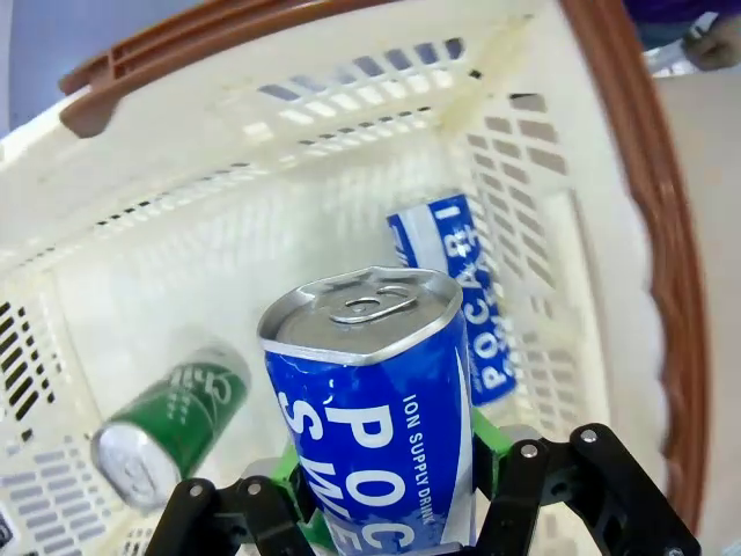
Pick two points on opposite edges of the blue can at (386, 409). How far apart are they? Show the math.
Real size ≈ 4.9 cm
Opposite edges: (286, 421), (470, 400)
Size in pixels = √((470 − 286)² + (421 − 400)²) = 185 px
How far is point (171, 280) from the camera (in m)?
0.281
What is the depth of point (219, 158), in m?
0.188
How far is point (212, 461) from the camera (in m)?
0.303
